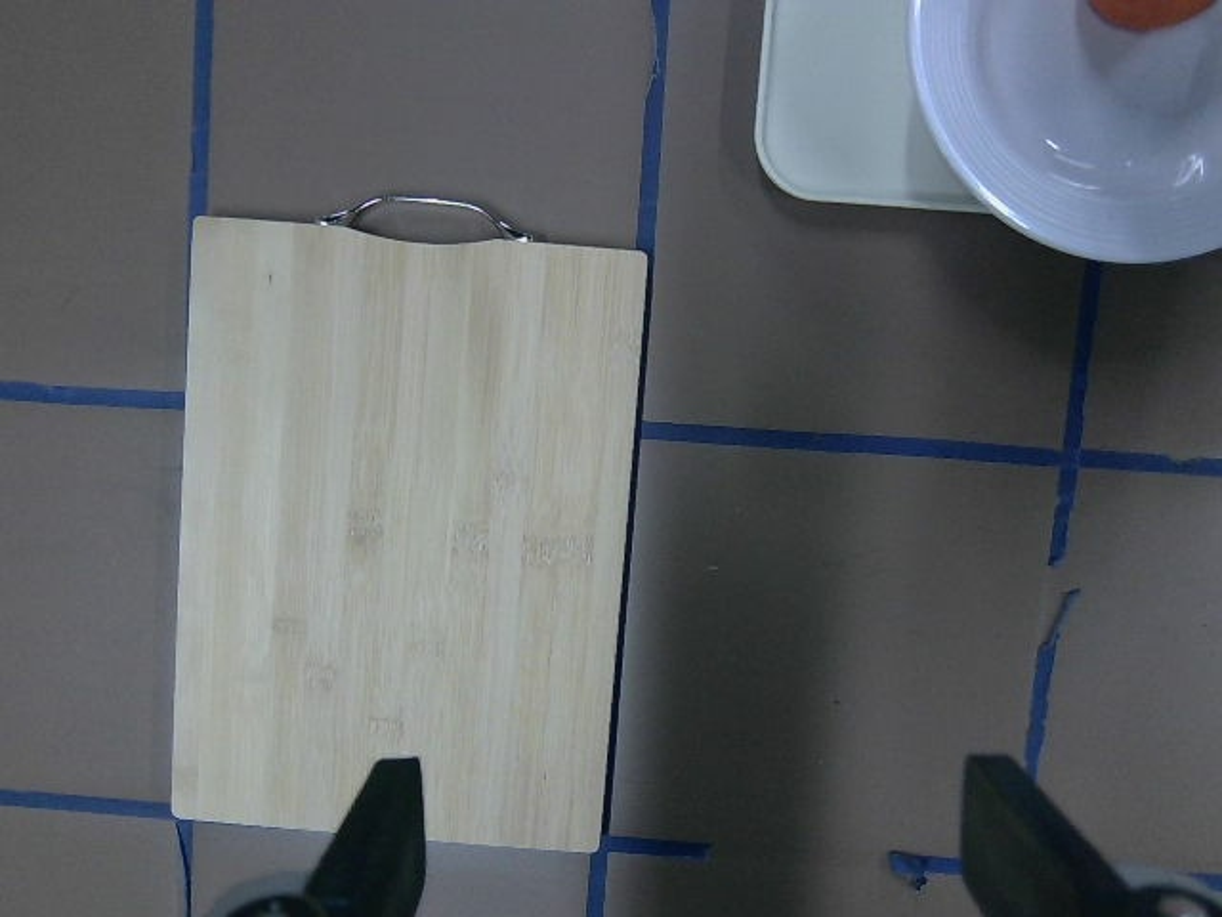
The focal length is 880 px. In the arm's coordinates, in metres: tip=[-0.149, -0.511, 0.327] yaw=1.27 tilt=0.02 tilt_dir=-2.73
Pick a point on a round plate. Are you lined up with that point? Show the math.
Round plate: at (1075, 123)
Spot straight below the gripper: (647, 511)
Offset right in the picture ≈ 0.227 m
Offset up in the picture ≈ 0.206 m
Picture right, in the arm's axes = (cos(yaw), sin(yaw)) = (cos(1.27), sin(1.27)) = (0.296, 0.955)
Picture up, in the arm's axes = (-sin(yaw), cos(yaw)) = (-0.955, 0.296)
Move = offset right * picture right + offset up * picture up = 0.227 * (0.296, 0.955) + 0.206 * (-0.955, 0.296) = (-0.130, 0.278) m
Target = tip + move = (-0.149, -0.511) + (-0.130, 0.278) = (-0.279, -0.233) m
Length of the move = sqrt((-0.130)^2 + 0.278^2) = 0.307 m
Lined up (within 0.02 m)? 0.307 >= 0.02, so no
